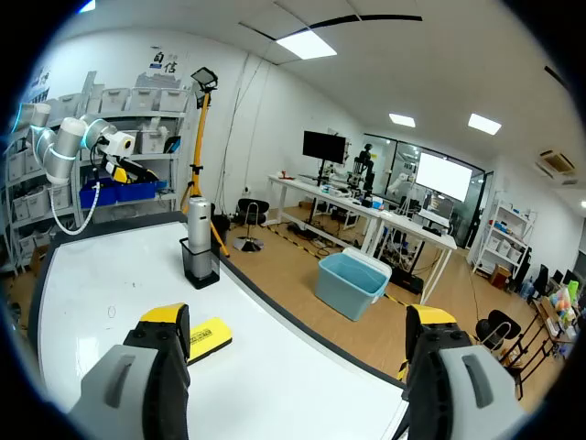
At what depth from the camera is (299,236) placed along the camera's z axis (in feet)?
8.931

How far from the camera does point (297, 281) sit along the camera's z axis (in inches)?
69.21

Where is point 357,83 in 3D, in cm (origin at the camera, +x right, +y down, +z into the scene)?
(107.5, -253.0, 268.0)

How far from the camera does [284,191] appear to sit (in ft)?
9.184

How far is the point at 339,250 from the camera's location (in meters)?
2.546

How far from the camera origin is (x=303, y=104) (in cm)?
317.8

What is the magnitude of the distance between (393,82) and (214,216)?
3317mm

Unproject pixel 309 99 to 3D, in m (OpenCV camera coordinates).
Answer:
(0.239, -2.475, 3.248)

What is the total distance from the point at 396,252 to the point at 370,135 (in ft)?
14.111

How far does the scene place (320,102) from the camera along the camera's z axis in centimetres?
349.3

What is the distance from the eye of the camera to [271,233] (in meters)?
2.669

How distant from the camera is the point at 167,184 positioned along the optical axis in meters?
1.747

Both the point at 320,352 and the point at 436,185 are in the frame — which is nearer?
the point at 320,352

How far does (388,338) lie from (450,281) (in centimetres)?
186.2

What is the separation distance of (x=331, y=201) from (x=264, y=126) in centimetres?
177.5

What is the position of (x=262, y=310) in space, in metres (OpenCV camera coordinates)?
(-0.075, 0.181, 0.375)

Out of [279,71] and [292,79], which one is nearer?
[279,71]

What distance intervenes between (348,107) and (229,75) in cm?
315.4

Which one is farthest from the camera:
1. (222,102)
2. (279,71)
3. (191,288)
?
(279,71)

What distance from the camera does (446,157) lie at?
12.917 ft

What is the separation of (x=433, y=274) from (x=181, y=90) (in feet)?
10.483

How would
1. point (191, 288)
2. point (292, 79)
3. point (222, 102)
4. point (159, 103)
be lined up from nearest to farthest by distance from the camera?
point (191, 288), point (159, 103), point (222, 102), point (292, 79)

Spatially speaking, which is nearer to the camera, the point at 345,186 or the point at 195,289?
the point at 195,289
